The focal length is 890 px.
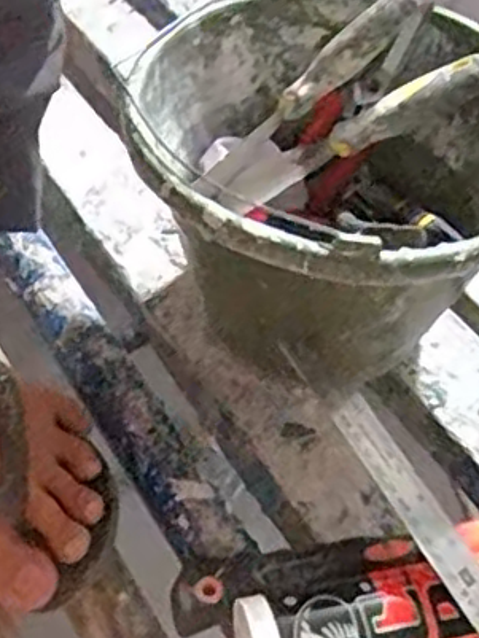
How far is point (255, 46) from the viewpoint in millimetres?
592

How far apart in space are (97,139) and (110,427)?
27.6 cm

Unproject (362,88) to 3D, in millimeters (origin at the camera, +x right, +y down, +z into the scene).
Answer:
(85, -160, 610)

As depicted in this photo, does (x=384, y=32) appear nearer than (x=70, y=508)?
No

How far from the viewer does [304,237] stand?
42.9 centimetres

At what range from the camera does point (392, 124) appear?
557 mm

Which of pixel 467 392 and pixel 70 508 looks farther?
pixel 467 392

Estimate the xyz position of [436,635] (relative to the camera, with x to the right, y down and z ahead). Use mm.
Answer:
(93, 149, 442)

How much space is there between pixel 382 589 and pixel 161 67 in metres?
0.319

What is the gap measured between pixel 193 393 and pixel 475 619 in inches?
9.25

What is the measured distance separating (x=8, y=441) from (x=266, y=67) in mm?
304

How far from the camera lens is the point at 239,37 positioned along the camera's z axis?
1.906 ft

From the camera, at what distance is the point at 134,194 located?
2.272 ft

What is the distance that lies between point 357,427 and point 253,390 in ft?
0.389

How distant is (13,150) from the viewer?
0.376 meters

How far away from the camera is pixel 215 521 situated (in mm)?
523

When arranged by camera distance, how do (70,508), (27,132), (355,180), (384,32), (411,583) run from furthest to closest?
(355,180) > (384,32) > (70,508) > (411,583) > (27,132)

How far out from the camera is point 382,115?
1.852 feet

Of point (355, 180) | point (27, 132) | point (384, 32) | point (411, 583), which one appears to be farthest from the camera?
point (355, 180)

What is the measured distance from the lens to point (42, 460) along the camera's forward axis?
0.521 m

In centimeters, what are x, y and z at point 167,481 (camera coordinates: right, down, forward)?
(-4.3, 9.5, 53.6)

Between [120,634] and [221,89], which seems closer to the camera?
[120,634]

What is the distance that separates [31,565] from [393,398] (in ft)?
0.857
